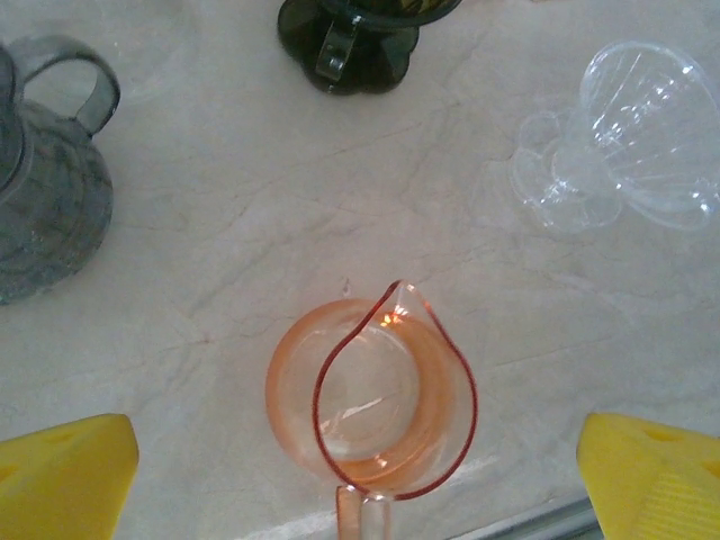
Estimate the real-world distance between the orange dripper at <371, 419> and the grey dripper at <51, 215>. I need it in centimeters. 20.1 cm
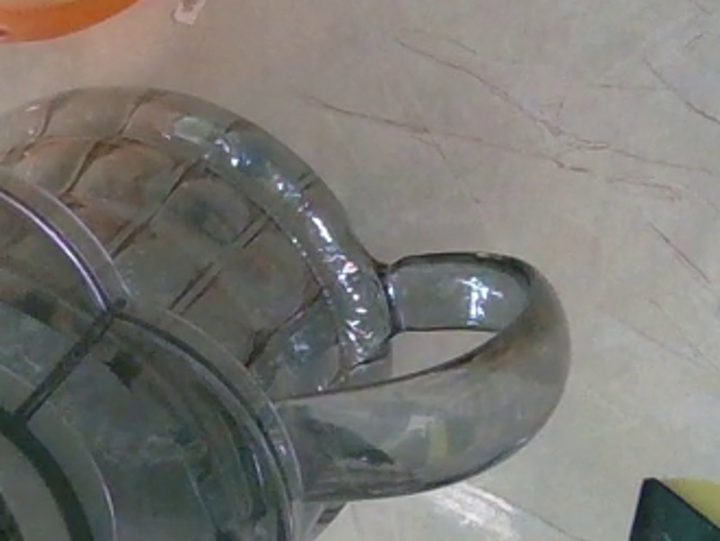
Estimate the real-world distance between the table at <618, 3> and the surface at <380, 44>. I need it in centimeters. 4.8 cm
